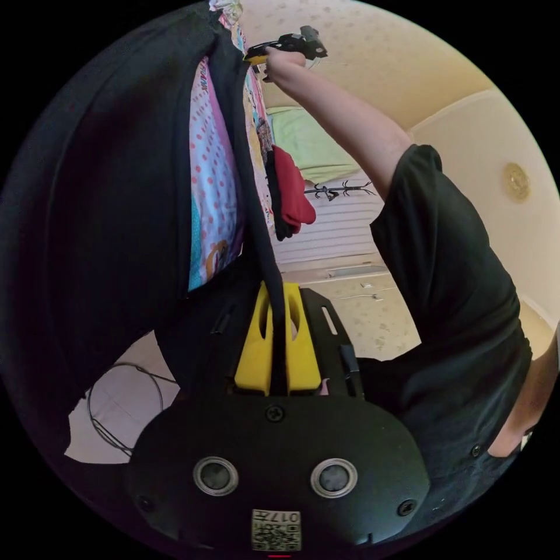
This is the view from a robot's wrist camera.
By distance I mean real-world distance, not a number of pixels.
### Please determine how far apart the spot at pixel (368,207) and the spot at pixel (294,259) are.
131.6 cm

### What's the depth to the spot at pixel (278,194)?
62.4 cm

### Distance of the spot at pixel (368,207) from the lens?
198.0 cm

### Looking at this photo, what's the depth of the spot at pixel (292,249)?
231.0 cm

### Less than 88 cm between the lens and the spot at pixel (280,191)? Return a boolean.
true

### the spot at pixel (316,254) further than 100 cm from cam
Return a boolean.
true

